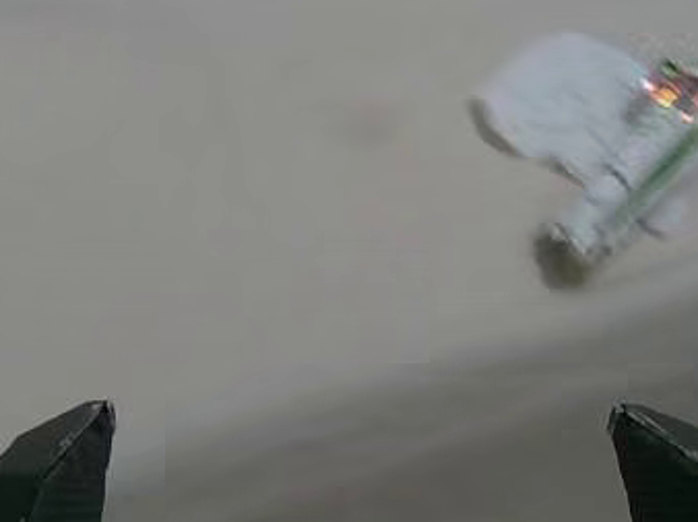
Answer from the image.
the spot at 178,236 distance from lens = 29.5 centimeters.
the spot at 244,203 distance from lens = 31.0 centimeters.
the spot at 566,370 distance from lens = 28.8 centimeters.
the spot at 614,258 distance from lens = 30.5 centimeters.
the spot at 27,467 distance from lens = 8.3 centimeters.
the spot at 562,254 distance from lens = 30.3 centimeters.
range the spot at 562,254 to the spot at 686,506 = 21.7 centimeters.
